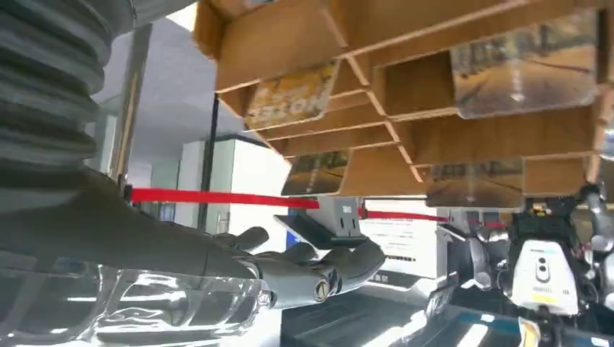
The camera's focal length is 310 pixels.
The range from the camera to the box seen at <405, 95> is 18.6 cm.
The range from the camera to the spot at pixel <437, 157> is 21.7 cm.
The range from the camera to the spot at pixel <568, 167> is 19.8 cm.
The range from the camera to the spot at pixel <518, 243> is 184.0 cm.
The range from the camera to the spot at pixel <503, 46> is 14.6 cm.
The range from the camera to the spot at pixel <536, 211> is 184.1 cm.
